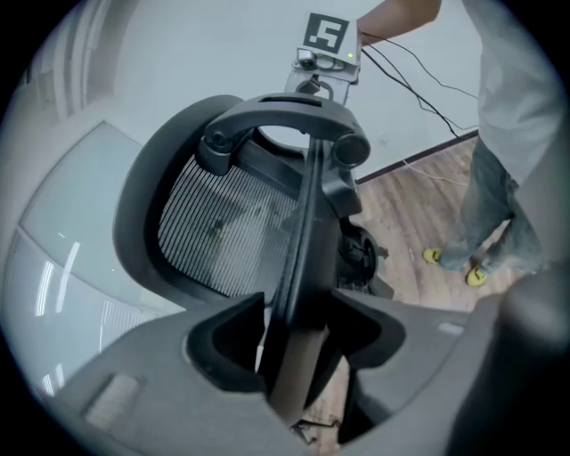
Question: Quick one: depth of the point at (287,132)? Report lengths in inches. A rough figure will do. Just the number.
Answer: 34

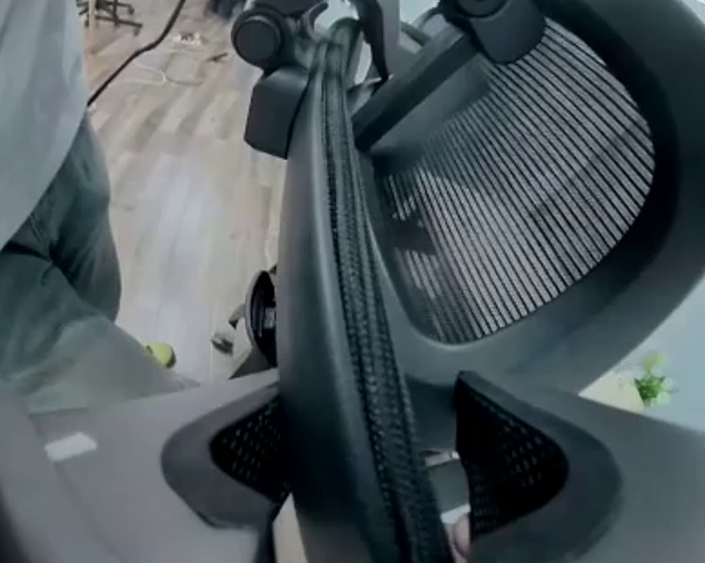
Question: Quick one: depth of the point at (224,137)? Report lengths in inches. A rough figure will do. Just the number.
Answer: 55

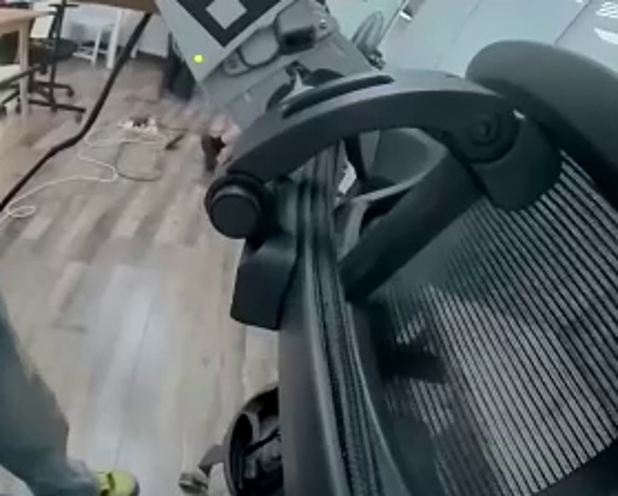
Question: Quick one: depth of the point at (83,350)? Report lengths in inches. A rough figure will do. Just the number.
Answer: 41

